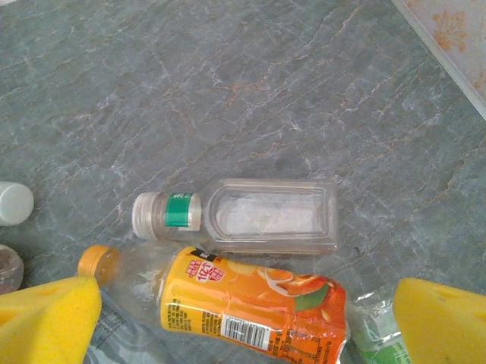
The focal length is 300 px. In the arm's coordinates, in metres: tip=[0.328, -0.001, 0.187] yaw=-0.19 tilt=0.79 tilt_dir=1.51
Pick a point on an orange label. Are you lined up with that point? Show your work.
Orange label: at (250, 303)
Spot straight below the gripper: (268, 285)
Error right in the picture ≈ -0.012 m
Error up in the picture ≈ -0.011 m
Picture right, in the arm's axes = (cos(yaw), sin(yaw)) = (cos(-0.19), sin(-0.19)) = (0.982, -0.189)
Picture up, in the arm's axes = (-sin(yaw), cos(yaw)) = (0.189, 0.982)
Move = error right * picture right + error up * picture up = -0.012 * (0.982, -0.189) + (-0.011) * (0.189, 0.982) = (-0.014, -0.009) m
Goal = tip + move = (0.328, -0.001) + (-0.014, -0.009) = (0.314, -0.010) m
Distance to move = sqrt((-0.014)^2 + (-0.009)^2) = 0.017 m
Lined up (within 0.02 m)? 0.017 < 0.02, so yes
